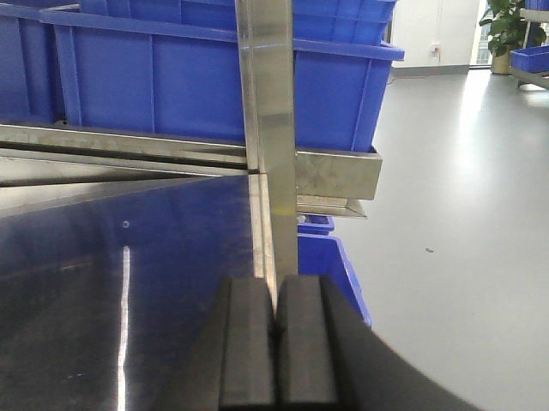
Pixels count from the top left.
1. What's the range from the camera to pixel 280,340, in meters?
0.092 meters
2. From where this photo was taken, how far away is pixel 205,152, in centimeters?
56.5 centimeters
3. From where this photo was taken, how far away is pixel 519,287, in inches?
70.6 inches
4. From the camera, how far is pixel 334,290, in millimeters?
108 millimeters
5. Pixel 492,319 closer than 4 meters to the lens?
Yep
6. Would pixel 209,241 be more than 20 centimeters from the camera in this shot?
Yep
